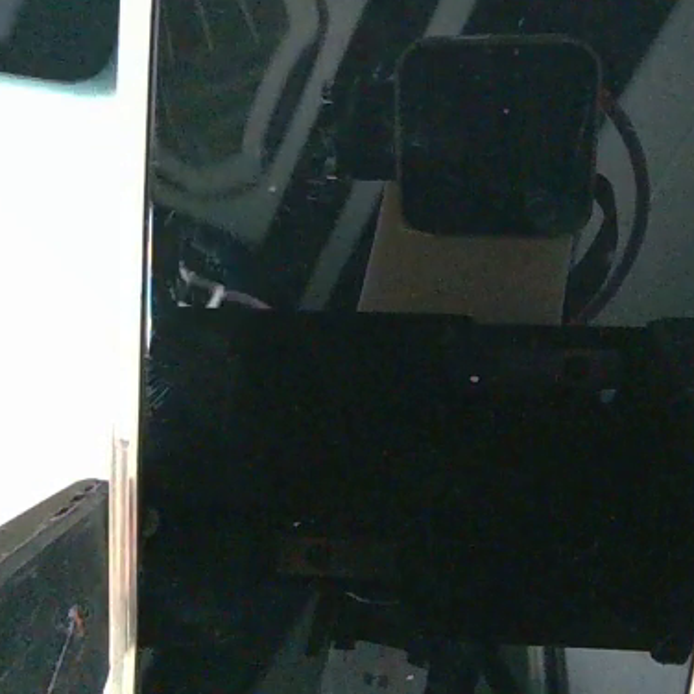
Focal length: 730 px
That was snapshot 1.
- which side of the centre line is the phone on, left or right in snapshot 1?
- right
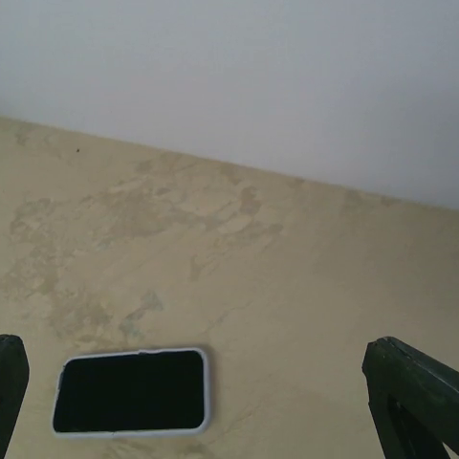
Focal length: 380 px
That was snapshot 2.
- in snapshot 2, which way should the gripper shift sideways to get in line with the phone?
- left
